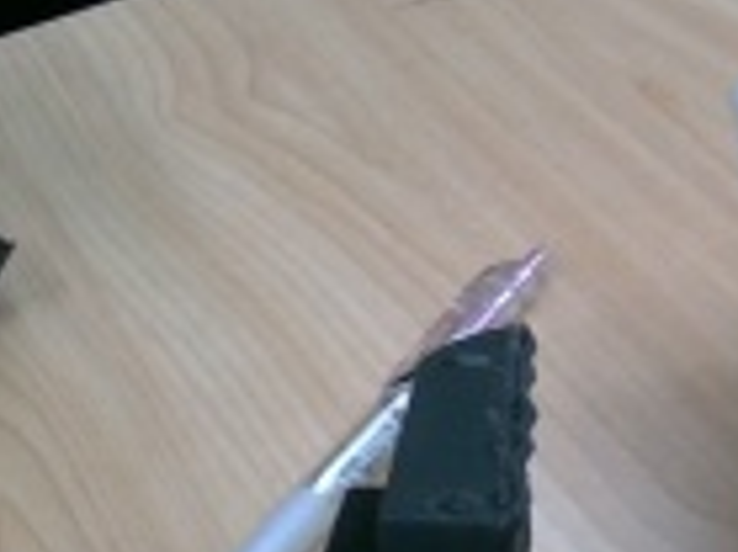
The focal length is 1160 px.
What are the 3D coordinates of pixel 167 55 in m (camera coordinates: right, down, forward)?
(-0.068, -0.076, 0.423)

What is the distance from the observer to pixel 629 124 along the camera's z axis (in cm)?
35.6

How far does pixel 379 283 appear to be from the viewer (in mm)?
317

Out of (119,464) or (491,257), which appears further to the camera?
(491,257)

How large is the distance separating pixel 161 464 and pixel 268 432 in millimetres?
25

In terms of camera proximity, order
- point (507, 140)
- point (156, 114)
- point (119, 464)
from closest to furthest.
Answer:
point (119, 464) → point (507, 140) → point (156, 114)

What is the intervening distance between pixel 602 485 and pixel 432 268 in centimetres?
8.8

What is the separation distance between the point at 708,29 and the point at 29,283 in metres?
0.233

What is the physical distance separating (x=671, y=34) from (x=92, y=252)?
202 millimetres

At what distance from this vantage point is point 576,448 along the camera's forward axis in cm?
26.3

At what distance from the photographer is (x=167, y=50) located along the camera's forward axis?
0.426 metres

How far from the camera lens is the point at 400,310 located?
30.7cm

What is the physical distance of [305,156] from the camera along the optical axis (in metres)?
0.367

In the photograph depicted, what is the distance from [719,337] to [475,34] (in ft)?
0.548

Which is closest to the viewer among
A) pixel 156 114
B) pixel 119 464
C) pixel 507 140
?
pixel 119 464

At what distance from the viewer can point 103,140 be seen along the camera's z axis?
15.30 inches

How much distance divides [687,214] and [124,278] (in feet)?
0.518

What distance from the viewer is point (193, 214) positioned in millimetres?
352

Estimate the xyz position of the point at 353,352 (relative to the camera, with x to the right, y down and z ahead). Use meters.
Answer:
(-0.003, 0.020, 0.298)

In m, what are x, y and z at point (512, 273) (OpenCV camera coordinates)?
(0.038, -0.001, 0.299)

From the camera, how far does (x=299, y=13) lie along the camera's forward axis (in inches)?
17.06

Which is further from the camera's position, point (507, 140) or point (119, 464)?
point (507, 140)
